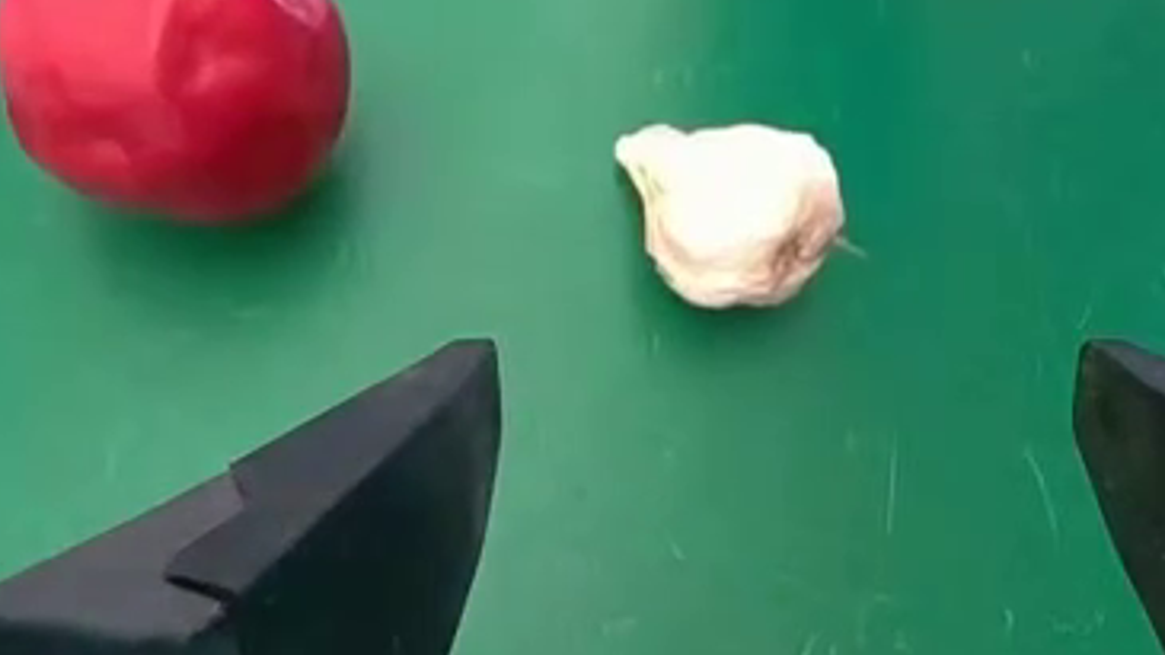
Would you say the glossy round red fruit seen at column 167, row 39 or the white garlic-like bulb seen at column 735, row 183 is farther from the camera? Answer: the white garlic-like bulb
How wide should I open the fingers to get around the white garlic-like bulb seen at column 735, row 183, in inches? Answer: roughly 1.8 in
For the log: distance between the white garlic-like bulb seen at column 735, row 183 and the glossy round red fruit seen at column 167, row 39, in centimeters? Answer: Just about 11.9 cm.
